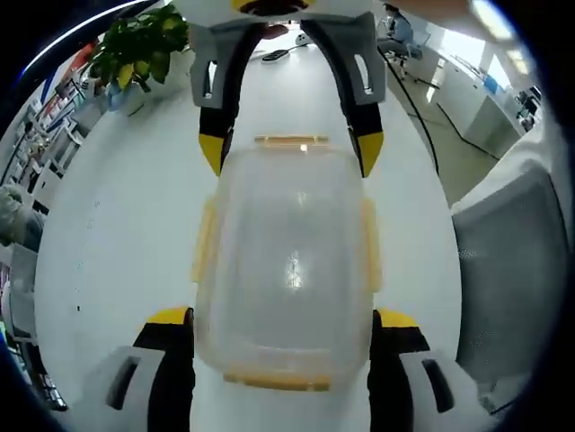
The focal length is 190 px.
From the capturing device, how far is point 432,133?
4.568 ft

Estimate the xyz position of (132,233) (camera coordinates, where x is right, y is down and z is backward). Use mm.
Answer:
(-218, 16, -207)

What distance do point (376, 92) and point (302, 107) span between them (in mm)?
229

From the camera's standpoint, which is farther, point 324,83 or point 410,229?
point 324,83

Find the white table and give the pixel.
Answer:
[117, 225]

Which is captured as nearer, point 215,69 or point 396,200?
point 215,69

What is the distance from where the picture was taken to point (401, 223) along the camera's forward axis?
18.8cm

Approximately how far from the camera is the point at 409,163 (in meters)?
0.222

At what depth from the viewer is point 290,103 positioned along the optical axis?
0.942 feet

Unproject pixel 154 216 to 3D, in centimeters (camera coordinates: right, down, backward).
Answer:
(-17.6, -0.8, -21.4)

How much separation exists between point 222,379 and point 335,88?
49.3 centimetres

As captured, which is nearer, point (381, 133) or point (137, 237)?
point (381, 133)

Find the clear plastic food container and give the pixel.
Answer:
[286,261]

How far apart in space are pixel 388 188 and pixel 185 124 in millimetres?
359

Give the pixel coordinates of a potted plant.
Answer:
(135, 49)

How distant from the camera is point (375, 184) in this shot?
21.1 centimetres

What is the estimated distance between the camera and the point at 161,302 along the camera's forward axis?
0.169 m

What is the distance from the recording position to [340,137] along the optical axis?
24.5 cm

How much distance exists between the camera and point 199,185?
0.744 ft

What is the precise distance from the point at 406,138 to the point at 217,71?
0.963 ft
